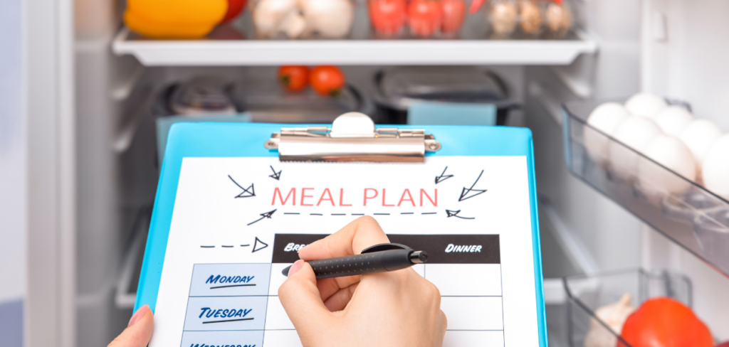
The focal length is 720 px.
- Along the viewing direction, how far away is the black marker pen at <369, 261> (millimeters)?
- 398 millimeters
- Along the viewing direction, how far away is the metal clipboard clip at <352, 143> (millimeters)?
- 472 millimeters
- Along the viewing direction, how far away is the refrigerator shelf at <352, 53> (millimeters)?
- 707 millimeters
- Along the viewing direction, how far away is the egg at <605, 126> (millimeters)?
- 582 millimeters
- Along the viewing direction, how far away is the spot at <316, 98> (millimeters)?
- 804 millimeters
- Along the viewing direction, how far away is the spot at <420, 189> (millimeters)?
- 463 millimeters
